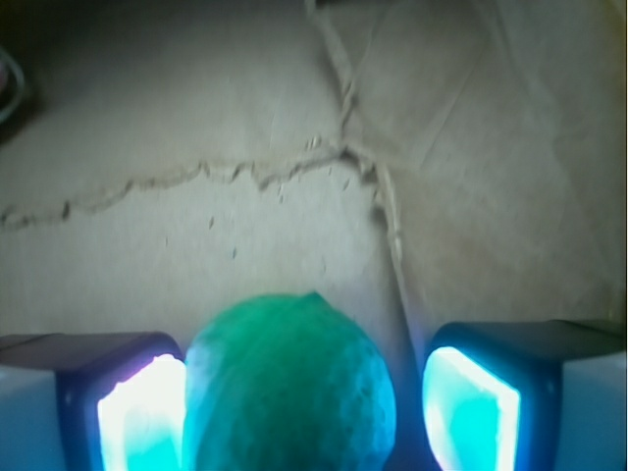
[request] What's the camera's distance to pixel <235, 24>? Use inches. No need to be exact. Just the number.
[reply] 4
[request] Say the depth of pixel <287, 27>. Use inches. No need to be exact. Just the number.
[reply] 4
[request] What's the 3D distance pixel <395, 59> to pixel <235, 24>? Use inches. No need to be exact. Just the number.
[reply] 2
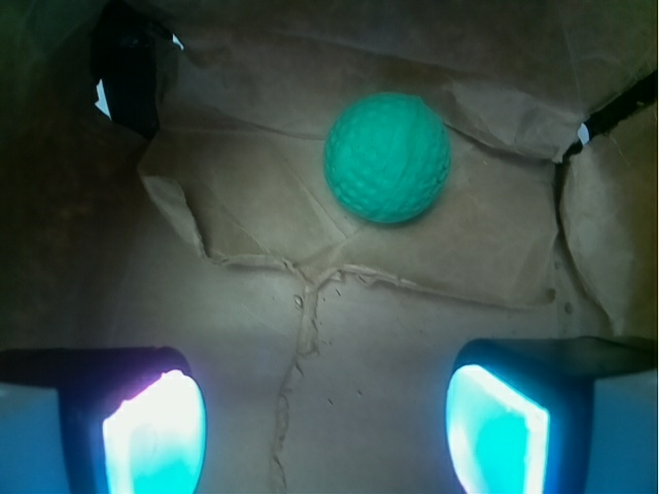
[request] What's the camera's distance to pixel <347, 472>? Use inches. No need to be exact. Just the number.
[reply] 4
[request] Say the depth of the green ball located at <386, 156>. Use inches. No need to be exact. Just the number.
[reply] 4
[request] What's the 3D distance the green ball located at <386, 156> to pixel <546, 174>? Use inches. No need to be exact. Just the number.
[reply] 3
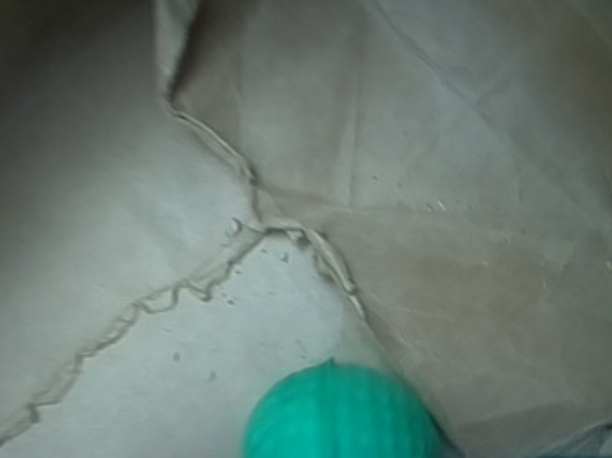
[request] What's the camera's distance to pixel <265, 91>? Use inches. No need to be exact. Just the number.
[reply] 6
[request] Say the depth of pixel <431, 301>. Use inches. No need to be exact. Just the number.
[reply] 6
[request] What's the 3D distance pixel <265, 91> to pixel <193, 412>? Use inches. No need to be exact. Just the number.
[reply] 3
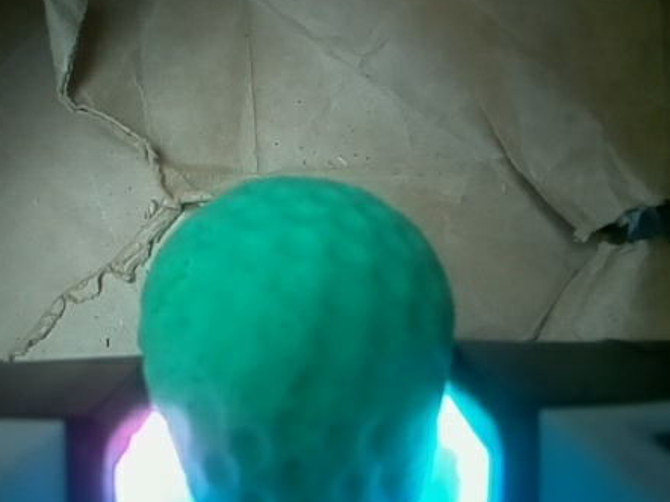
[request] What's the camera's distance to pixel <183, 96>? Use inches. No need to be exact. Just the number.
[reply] 5
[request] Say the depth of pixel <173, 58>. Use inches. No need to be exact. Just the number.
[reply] 5
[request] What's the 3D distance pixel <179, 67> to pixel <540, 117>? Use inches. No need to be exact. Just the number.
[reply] 4
